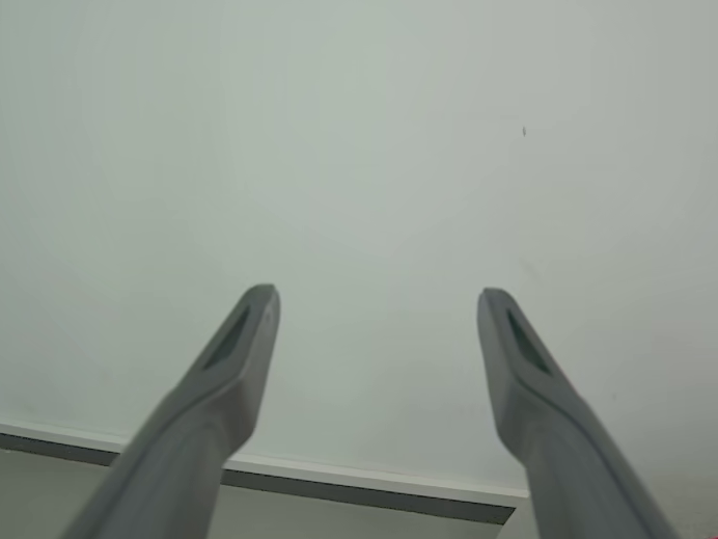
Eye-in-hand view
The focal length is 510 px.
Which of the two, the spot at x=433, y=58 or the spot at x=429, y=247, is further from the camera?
The spot at x=429, y=247.
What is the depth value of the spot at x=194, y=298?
731 millimetres.
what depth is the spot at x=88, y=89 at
638 millimetres.
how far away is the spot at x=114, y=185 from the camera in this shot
685 millimetres.
